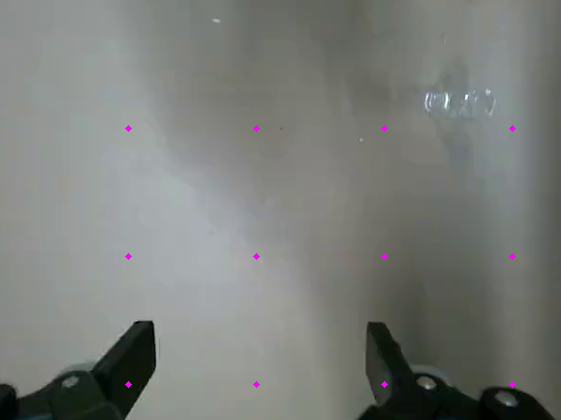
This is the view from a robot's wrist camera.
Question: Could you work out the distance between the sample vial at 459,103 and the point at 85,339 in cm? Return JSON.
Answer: {"estimate_cm": 48.8}

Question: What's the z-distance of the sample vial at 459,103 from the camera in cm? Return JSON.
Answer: {"estimate_cm": 37.4}

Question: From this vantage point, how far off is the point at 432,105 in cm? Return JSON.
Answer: {"estimate_cm": 37.2}

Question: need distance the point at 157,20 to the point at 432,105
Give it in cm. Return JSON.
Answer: {"estimate_cm": 27.5}

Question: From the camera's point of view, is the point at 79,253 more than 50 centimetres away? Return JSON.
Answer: {"estimate": false}

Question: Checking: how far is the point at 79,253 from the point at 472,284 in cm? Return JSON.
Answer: {"estimate_cm": 46.2}

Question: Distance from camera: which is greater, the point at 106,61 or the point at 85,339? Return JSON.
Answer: {"estimate": "point at 85,339"}

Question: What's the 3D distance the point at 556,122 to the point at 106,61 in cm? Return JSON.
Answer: {"estimate_cm": 46.4}

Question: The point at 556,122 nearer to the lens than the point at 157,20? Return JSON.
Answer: {"estimate": false}

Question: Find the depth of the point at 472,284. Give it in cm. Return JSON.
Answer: {"estimate_cm": 45.6}

